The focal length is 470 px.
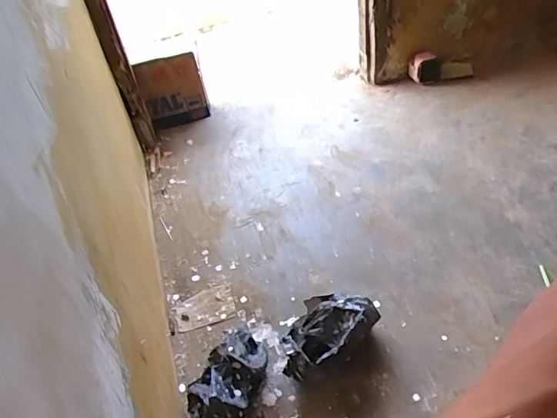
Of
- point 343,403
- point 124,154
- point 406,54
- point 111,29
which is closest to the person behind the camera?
point 343,403

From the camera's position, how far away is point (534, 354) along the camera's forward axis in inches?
9.83

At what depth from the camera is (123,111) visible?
4.131 ft

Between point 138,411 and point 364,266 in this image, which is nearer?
point 138,411

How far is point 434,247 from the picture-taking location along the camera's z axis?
41.22 inches

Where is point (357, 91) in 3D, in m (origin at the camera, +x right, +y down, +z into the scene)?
(0.266, -0.399, 1.593)

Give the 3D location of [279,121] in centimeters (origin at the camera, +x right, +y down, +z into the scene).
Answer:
(0.4, -27.2, 147.1)

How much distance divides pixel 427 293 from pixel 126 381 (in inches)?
25.15

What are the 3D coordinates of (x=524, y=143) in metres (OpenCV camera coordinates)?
(0.672, -0.180, 1.289)

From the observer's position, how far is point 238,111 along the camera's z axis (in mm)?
1584

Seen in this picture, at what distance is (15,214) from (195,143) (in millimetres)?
1086

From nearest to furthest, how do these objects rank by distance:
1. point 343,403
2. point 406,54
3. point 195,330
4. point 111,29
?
point 343,403 < point 195,330 < point 111,29 < point 406,54

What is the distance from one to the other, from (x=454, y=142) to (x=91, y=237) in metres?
1.070

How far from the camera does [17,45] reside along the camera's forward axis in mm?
528

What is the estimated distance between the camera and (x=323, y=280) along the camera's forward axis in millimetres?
1017

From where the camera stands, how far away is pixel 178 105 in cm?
151.9

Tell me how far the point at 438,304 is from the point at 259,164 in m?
0.641

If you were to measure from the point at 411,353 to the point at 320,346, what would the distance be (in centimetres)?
17.8

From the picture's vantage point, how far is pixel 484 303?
93.7cm

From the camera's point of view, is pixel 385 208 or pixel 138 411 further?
pixel 385 208

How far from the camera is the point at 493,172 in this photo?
46.99 inches

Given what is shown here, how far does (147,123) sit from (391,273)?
2.852ft

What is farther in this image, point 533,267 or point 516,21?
point 516,21
